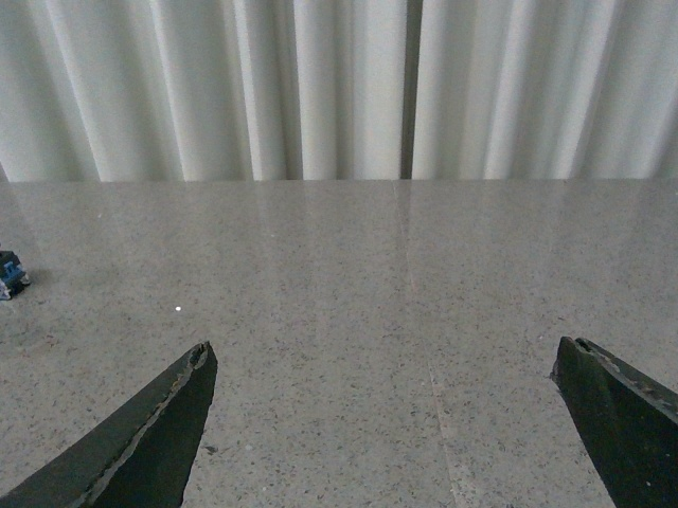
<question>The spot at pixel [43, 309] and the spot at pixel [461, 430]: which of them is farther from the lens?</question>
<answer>It would be the spot at pixel [43, 309].</answer>
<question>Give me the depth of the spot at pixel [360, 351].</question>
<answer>About 33.4 cm from the camera.</answer>
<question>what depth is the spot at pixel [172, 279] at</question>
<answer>42.6 cm or so.</answer>
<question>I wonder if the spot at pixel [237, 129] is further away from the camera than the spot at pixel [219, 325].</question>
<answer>Yes</answer>
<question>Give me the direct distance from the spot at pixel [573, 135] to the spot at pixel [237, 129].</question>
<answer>I'd say 54.1 cm.</answer>
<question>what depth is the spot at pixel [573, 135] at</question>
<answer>I'd estimate 65.7 cm.</answer>
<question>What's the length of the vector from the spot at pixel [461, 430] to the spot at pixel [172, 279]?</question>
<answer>My estimate is 30.6 cm.</answer>
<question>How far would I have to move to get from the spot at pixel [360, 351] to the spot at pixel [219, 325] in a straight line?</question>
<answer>~12.4 cm</answer>
